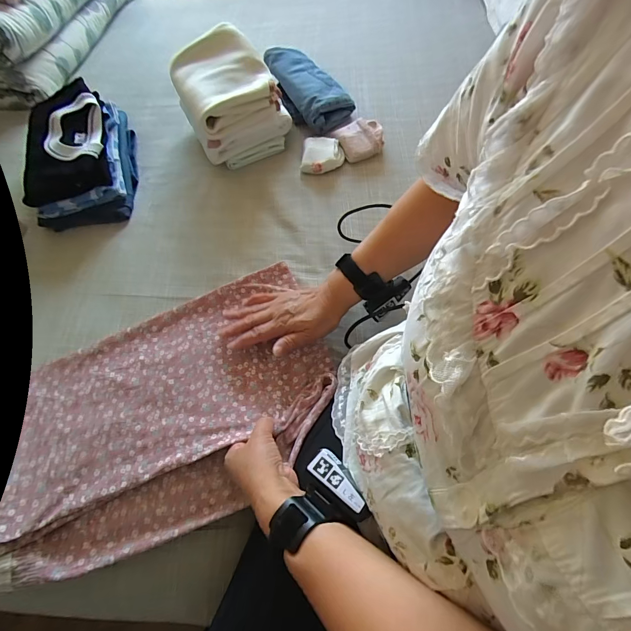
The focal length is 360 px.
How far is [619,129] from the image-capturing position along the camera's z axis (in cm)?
14.4

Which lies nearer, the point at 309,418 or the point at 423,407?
the point at 423,407

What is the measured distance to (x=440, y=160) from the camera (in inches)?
12.20

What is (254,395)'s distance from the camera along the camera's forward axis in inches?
18.92

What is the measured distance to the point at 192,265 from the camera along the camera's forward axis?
1.928 feet

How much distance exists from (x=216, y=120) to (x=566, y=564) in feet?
2.27

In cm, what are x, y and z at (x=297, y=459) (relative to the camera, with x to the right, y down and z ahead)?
(-2.1, 16.9, 41.9)

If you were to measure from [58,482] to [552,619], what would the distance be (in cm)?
49.4

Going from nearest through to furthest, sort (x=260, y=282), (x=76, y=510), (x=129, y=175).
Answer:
(x=76, y=510) < (x=260, y=282) < (x=129, y=175)

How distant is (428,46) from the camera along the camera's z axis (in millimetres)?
875

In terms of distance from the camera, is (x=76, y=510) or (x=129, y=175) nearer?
(x=76, y=510)

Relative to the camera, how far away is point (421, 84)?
2.631 ft

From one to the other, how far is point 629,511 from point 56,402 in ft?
1.89

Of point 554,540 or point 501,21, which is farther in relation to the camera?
point 501,21

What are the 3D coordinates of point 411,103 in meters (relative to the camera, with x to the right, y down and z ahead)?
(0.205, -0.450, 0.760)

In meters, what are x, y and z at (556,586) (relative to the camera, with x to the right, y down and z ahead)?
(0.100, 0.113, 0.149)

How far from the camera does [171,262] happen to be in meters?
0.59

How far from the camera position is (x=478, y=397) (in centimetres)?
17.7

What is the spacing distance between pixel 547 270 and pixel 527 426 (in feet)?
0.23

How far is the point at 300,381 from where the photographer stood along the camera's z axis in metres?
0.50

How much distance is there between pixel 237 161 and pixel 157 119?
0.884 feet

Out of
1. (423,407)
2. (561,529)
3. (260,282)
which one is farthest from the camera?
(260,282)

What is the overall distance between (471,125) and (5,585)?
62.1 centimetres
